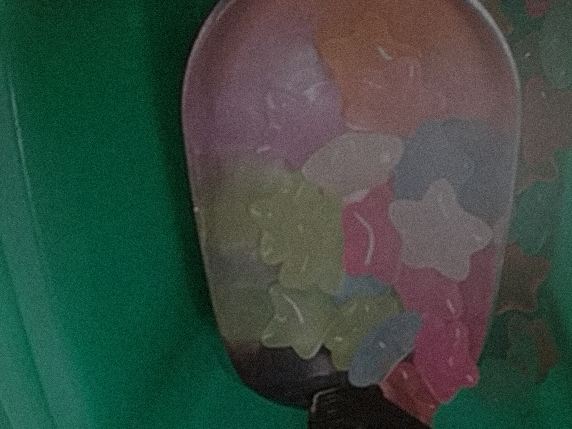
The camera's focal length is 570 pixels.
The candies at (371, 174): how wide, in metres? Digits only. 0.01
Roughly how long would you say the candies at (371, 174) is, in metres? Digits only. 0.02
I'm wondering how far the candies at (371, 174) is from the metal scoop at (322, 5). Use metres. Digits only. 0.03
